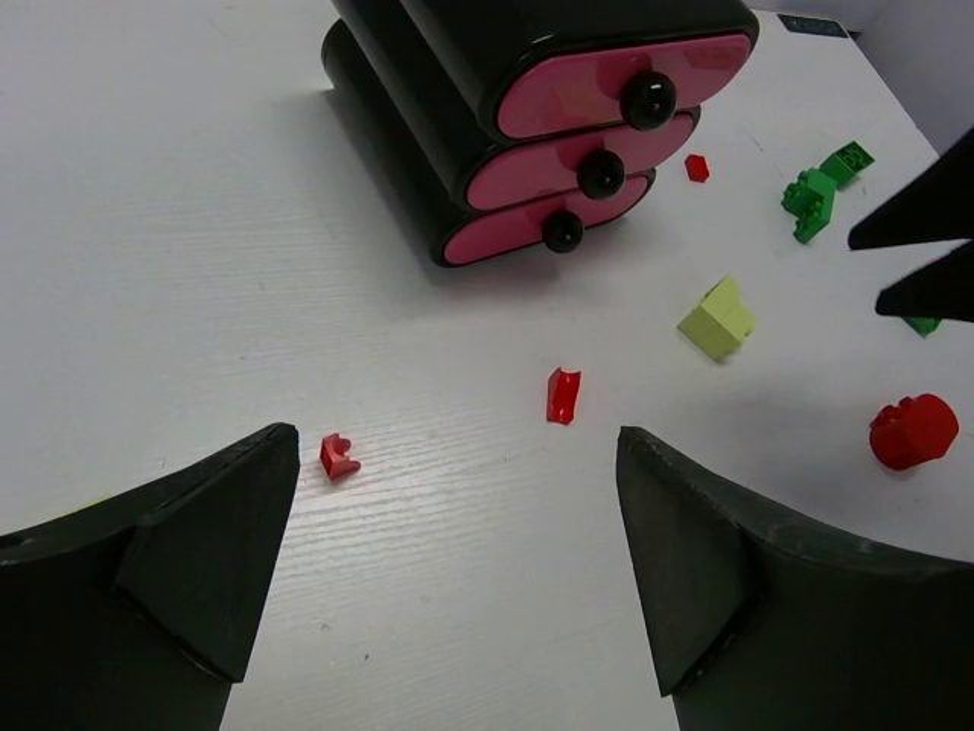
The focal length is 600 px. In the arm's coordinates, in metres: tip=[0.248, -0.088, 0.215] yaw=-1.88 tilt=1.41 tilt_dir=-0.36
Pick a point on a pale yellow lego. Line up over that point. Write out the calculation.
Pale yellow lego: at (719, 326)
Where the gripper would land: (357, 581)
Gap right in the picture ≈ 0.240 m
Gap up in the picture ≈ 0.186 m
Picture right, in the arm's axes = (cos(yaw), sin(yaw)) = (cos(-1.88), sin(-1.88)) = (-0.304, -0.953)
Picture up, in the arm's axes = (-sin(yaw), cos(yaw)) = (0.953, -0.304)
Move = gap right * picture right + gap up * picture up = 0.240 * (-0.304, -0.953) + 0.186 * (0.953, -0.304) = (0.104, -0.285) m
Target = tip + move = (0.248, -0.088) + (0.104, -0.285) = (0.352, -0.373) m
Length of the move = sqrt(0.104^2 + (-0.285)^2) = 0.303 m
Lined up before the move (within 0.02 m)? 0.303 >= 0.02, so no
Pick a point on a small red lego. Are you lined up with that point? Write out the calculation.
Small red lego: at (910, 433)
Where the gripper would land: (357, 581)
Gap right in the picture ≈ 0.390 m
Gap up in the picture ≈ 0.118 m
Picture right, in the arm's axes = (cos(yaw), sin(yaw)) = (cos(-1.88), sin(-1.88)) = (-0.304, -0.953)
Picture up, in the arm's axes = (-sin(yaw), cos(yaw)) = (0.953, -0.304)
Move = gap right * picture right + gap up * picture up = 0.390 * (-0.304, -0.953) + 0.118 * (0.953, -0.304) = (-0.006, -0.408) m
Target = tip + move = (0.248, -0.088) + (-0.006, -0.408) = (0.242, -0.496) m
Length of the move = sqrt((-0.006)^2 + (-0.408)^2) = 0.408 m
Lined up (within 0.02 m)? 0.408 >= 0.02, so no
